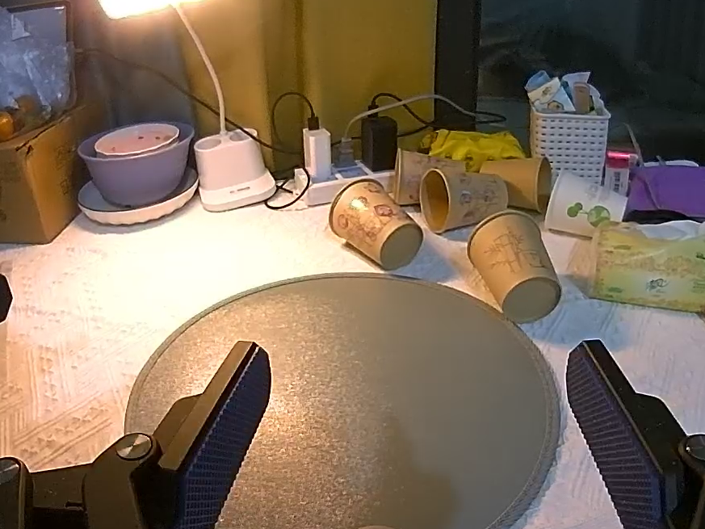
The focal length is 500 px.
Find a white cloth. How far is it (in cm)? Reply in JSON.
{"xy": [41, 390], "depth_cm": 29.8}
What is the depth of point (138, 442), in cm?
7.2
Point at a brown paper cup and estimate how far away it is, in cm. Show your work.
Position in the image: (507, 251)
Edge pixels: (491, 216), (541, 317)
Span in pixels = sqrt((541 - 491)^2 + (317 - 216)^2) = 113 px
Physical span: about 10.1 cm
Depth = focal length * physical span / span in pixels = 500 * 10.1 / 113 = 44.7 cm
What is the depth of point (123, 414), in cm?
29.9
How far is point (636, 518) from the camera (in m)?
0.070
